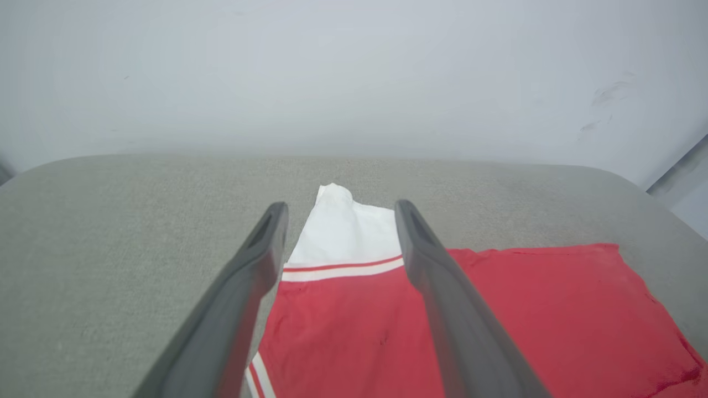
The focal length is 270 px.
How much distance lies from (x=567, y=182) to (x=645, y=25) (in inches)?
15.80

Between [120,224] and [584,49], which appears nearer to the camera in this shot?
[120,224]

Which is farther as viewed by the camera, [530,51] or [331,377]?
[530,51]

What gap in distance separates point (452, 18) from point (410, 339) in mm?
521

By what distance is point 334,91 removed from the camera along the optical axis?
54.1 cm

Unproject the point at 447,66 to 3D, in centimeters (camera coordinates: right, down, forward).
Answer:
(18.8, -24.5, 53.9)

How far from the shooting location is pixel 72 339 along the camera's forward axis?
0.649ft

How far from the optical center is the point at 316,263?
27.3cm

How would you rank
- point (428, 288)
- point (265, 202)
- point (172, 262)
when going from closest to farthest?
1. point (428, 288)
2. point (172, 262)
3. point (265, 202)

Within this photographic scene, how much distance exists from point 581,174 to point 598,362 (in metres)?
0.410

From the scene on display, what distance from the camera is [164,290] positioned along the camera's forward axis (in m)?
0.237

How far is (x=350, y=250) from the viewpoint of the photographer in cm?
29.0

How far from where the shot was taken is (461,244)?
1.060ft

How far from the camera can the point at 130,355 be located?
19.6cm

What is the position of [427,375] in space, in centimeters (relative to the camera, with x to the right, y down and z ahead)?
(6.1, 15.2, 21.6)

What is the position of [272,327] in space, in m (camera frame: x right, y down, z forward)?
(-0.067, 0.116, 0.224)

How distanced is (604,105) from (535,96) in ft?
0.698

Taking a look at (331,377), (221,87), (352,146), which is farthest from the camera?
(352,146)

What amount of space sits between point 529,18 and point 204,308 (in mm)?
670

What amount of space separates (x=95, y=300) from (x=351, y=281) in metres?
0.224

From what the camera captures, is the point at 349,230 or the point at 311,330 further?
the point at 349,230

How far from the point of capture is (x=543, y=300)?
0.279 meters

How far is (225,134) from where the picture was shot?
573mm
